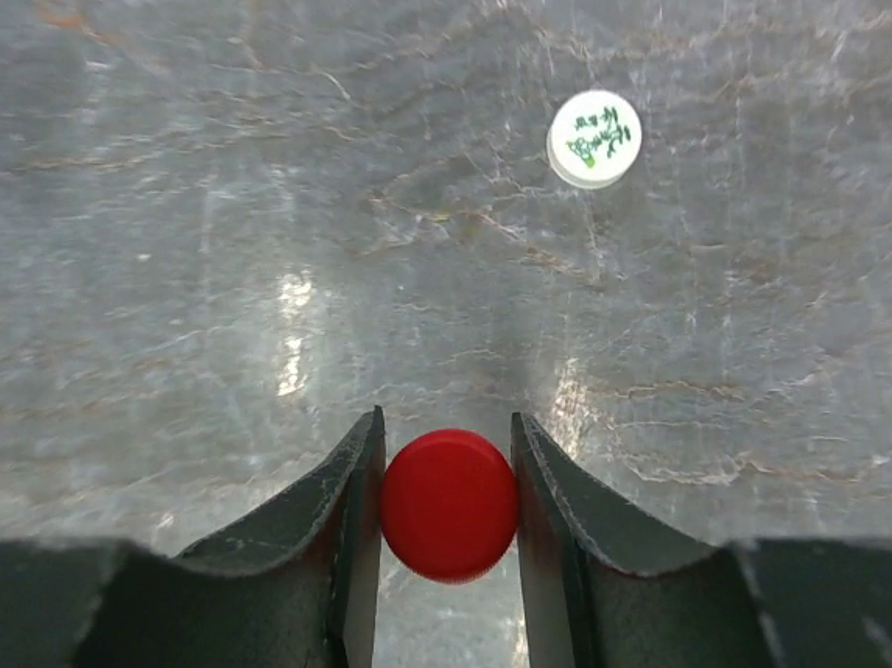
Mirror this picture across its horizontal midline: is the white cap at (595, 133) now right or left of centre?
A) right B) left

A

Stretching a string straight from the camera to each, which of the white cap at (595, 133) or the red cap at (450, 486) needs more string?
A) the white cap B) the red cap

A

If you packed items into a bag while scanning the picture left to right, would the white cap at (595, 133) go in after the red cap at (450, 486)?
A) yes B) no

A

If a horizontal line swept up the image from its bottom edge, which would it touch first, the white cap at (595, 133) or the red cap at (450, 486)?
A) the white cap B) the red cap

B

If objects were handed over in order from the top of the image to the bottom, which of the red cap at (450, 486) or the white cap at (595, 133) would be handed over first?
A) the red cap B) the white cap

B

